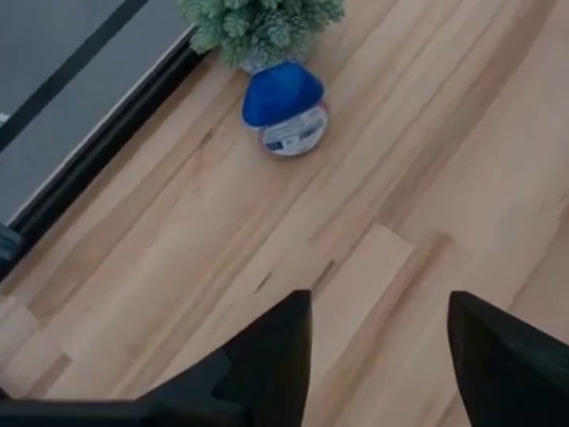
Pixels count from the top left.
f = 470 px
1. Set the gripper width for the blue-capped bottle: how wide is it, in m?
0.071 m
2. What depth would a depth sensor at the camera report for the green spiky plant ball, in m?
0.386 m
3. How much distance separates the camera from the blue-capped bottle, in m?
0.371 m
